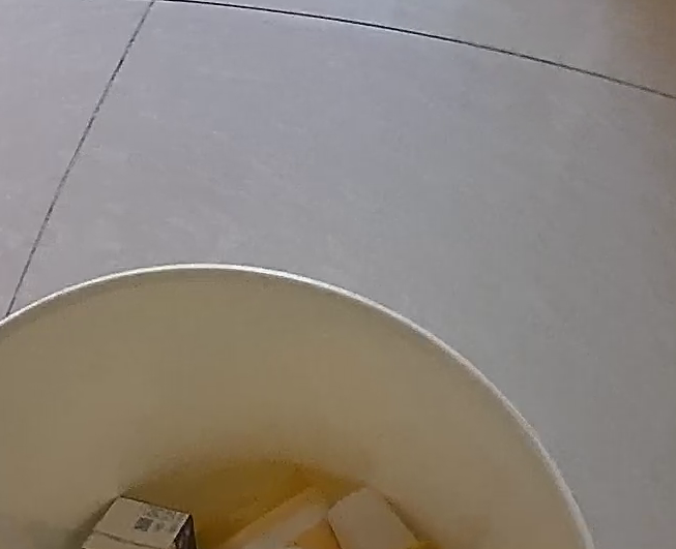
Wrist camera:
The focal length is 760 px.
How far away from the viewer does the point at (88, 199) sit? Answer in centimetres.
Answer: 47.1 cm.
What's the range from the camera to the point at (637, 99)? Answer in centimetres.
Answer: 48.8 cm.
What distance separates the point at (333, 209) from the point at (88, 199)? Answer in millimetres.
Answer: 156 mm.
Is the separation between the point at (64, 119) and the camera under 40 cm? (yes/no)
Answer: No.
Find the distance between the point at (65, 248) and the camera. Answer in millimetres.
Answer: 457 mm.
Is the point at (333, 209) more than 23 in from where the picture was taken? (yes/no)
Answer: No.
